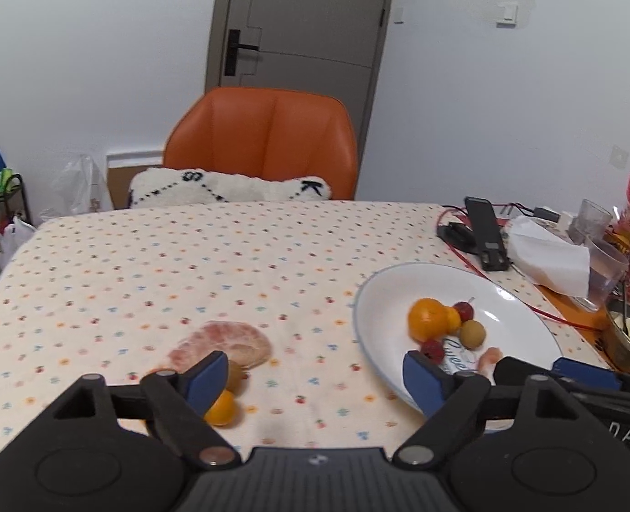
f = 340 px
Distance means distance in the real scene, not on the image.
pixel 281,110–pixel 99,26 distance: 46.1 inches.
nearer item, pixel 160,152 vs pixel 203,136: Pixel 203,136.
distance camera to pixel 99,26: 41.2 inches.
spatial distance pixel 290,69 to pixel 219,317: 60.7 inches.
